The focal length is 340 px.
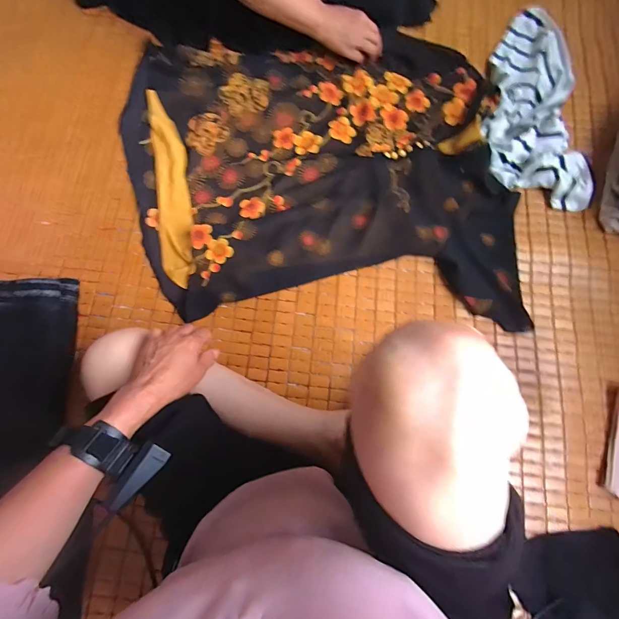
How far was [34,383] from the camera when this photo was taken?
542 millimetres

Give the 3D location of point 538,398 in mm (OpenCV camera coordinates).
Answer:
(384, 149, 576)

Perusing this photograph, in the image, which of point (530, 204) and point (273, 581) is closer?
point (273, 581)

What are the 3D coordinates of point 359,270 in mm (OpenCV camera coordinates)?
(91, -71, 628)

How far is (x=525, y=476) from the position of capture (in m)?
0.548

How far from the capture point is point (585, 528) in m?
0.528

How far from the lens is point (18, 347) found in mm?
537

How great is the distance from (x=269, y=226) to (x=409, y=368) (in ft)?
1.614

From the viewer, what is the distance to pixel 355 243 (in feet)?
2.049

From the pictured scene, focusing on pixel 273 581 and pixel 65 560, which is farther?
pixel 65 560

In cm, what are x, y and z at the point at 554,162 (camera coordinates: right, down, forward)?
(46.2, -27.8, 64.7)

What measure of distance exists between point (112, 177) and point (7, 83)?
0.305 metres

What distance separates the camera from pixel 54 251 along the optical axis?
62.5cm

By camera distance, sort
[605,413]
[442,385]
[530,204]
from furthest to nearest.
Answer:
[530,204] > [605,413] > [442,385]

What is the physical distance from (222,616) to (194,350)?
0.270 m

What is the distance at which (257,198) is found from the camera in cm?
64.6

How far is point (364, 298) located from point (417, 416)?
439 millimetres

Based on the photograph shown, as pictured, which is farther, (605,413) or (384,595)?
(605,413)

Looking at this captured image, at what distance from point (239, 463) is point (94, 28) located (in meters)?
0.928

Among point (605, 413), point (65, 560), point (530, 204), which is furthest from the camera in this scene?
point (530, 204)

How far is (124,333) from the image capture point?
1.505ft

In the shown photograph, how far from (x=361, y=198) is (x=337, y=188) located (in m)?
0.050

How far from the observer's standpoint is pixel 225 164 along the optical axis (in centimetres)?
66.6
